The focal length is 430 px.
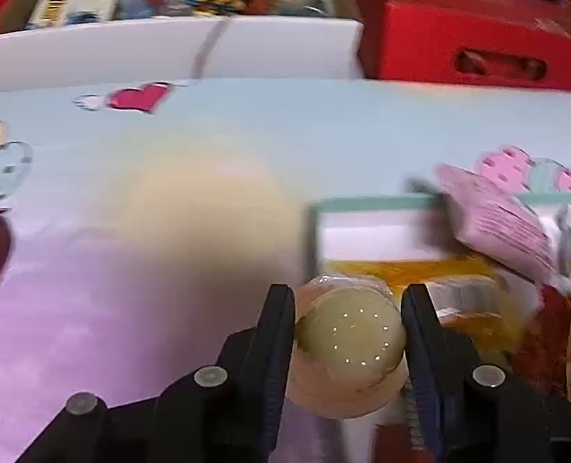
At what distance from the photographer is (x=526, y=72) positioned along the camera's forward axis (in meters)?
0.461

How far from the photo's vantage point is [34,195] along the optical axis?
28.2 centimetres

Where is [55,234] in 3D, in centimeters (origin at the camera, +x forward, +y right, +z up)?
(26.6, -15.9, -0.6)

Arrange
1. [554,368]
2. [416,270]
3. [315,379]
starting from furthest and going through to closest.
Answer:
[416,270]
[554,368]
[315,379]

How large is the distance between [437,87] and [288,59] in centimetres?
15.3

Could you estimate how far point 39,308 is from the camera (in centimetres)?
23.6

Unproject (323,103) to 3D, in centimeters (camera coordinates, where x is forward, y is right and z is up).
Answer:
(36.2, 3.2, 11.2)

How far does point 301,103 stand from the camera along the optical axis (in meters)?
0.361

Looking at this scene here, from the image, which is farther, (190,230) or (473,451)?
(190,230)

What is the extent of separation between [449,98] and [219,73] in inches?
9.04

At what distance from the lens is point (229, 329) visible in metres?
0.244

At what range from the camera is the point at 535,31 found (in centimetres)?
42.7

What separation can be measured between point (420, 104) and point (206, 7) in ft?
0.954

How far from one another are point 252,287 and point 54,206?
0.156 m

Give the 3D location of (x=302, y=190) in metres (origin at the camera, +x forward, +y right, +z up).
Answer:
(0.305, 0.012, 0.029)

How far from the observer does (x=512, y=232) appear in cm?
23.6

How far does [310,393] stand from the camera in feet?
0.394

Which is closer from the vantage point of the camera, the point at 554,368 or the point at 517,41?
the point at 554,368

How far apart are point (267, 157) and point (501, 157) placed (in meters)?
0.206

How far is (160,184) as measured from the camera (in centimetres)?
29.7

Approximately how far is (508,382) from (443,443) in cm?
1.8

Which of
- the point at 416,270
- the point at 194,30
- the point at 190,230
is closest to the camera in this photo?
the point at 416,270

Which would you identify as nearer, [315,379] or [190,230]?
[315,379]
